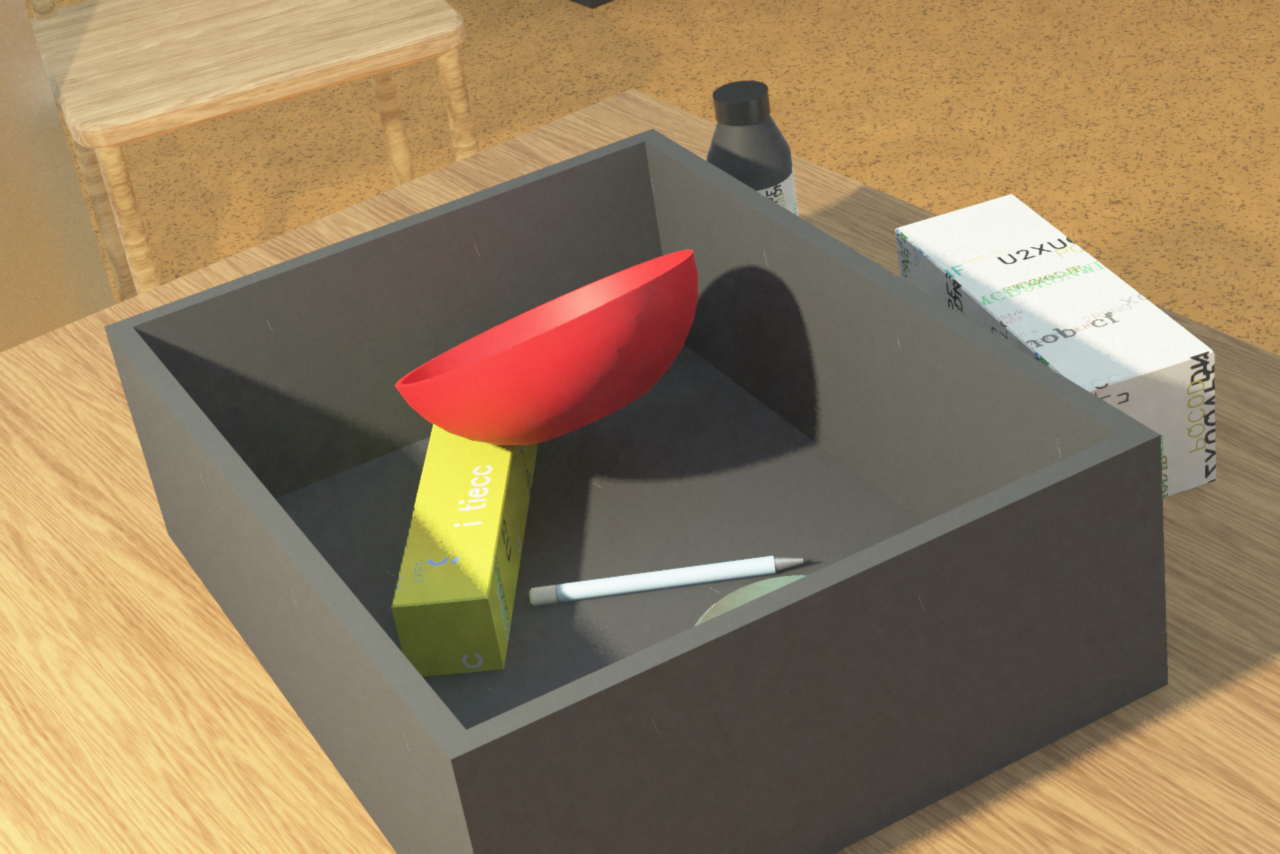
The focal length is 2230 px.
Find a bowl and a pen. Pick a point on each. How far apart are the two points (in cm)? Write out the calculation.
Bowl: pixel (562, 358), depth ≈ 97.0 cm
Pen: pixel (662, 579), depth ≈ 100.6 cm
Offset in the image plane ≈ 10.8 cm
Depth offset = 100.6 - 97.0 = 3.6 cm
Total distance = √(offset in the image plane² + depth offset²) = √(10.8² + 3.6²) = 11.4 cm
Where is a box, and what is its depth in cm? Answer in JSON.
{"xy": [463, 555], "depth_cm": 98.5}
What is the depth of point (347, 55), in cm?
239.3
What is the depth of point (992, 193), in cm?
291.5
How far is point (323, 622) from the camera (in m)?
0.85
